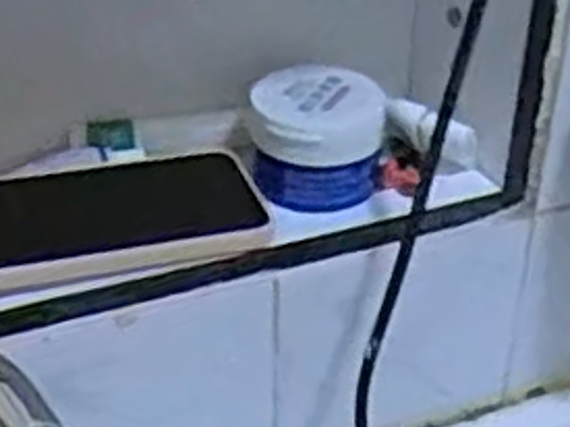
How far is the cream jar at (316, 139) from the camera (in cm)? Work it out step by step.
Endpoints: (316, 64), (316, 212)
Real size ~ 7.5 cm
Size in pixels = 212 - 64 = 148 px
Focal length ~ 1160 px
Distance = focal length * real size / size in pixels = 1160 * 7.5 / 148 = 58.8 cm
